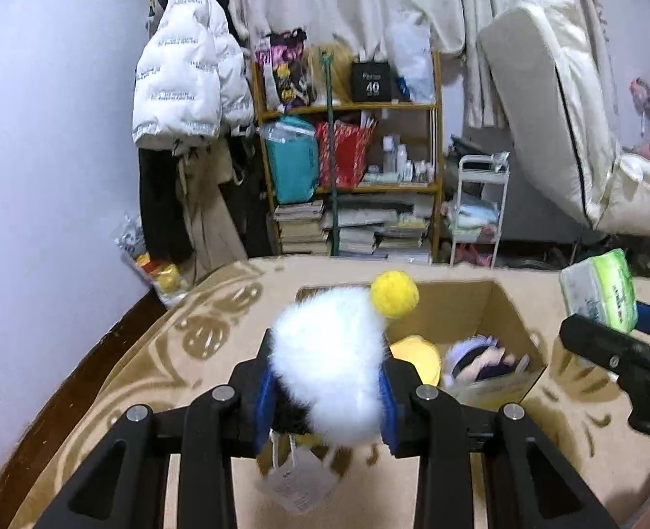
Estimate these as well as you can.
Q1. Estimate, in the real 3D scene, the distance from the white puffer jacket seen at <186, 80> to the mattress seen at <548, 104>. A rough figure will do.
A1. around 110 cm

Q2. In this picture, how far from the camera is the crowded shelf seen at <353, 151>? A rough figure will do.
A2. around 105 cm

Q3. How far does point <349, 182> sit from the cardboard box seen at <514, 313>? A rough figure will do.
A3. around 92 cm

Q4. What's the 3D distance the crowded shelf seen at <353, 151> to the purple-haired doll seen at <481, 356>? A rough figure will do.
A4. around 93 cm

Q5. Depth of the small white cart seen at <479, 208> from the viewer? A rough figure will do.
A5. around 101 cm

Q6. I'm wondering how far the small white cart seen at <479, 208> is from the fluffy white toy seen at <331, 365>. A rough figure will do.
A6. around 112 cm

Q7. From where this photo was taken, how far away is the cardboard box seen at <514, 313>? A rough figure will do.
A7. around 28 cm

